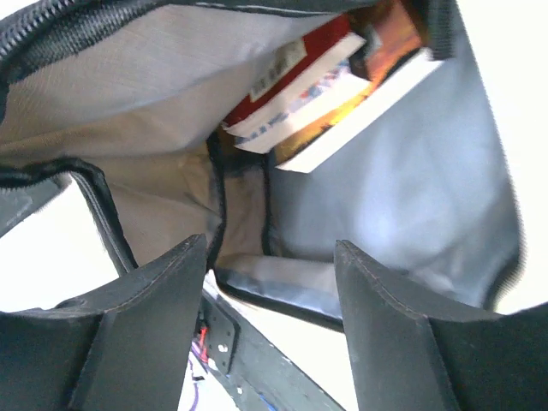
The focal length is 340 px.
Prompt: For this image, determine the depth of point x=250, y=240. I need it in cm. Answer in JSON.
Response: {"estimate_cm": 36.3}

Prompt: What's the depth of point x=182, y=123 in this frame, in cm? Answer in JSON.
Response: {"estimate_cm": 19.7}

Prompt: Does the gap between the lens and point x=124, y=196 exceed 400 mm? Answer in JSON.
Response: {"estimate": false}

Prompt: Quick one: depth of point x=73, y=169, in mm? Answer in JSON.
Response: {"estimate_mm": 142}

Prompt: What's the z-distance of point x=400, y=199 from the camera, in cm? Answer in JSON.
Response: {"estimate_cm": 23.3}

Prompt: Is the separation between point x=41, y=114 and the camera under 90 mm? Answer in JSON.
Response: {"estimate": false}

